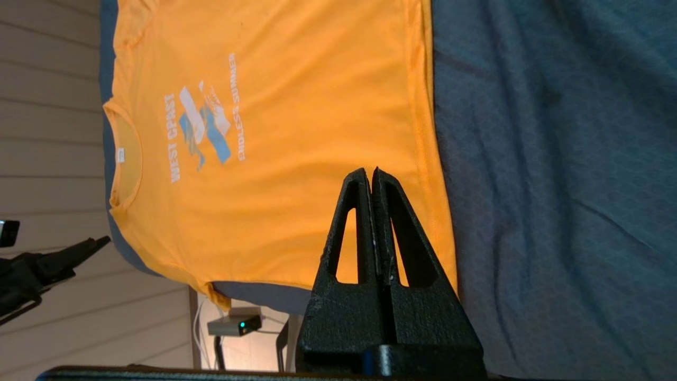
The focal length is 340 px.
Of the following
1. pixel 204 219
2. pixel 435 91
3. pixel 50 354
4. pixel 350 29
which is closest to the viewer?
pixel 435 91

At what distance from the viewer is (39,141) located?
3.739 feet

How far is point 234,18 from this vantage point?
0.412 meters

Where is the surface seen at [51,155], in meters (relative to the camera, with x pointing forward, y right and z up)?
(1.165, -1.007, 0.120)

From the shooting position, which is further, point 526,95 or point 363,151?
point 363,151

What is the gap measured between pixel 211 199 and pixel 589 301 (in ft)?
1.323

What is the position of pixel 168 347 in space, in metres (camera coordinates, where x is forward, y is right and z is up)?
(1.410, -0.728, -0.655)

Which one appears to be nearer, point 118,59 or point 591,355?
point 591,355

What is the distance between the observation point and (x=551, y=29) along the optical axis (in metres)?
0.220

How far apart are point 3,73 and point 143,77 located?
3.060ft

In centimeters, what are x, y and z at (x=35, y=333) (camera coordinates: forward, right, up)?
(109.4, -99.9, -46.1)

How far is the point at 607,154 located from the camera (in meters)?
0.208

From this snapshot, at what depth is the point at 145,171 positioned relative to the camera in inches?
21.77

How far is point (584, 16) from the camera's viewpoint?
20.7 cm

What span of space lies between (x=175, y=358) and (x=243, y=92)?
144.0cm

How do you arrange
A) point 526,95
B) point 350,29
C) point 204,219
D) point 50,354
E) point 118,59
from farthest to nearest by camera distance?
point 50,354
point 118,59
point 204,219
point 350,29
point 526,95

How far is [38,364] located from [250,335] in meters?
0.665

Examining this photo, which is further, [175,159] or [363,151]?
[175,159]

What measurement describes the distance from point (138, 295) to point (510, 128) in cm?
151.9

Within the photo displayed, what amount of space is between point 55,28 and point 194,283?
1.240 metres

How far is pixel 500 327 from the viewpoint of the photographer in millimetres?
253

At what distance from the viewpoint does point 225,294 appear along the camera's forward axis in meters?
0.513

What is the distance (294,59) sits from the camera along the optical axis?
0.352 metres
